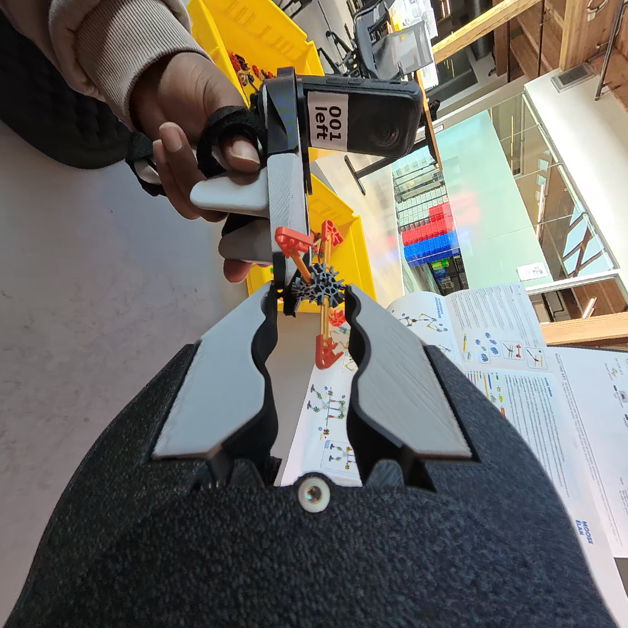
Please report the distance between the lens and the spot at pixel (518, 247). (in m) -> Approximately 3.928 m.
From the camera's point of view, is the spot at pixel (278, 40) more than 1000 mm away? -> No
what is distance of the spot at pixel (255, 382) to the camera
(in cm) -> Approximately 8.0 cm.
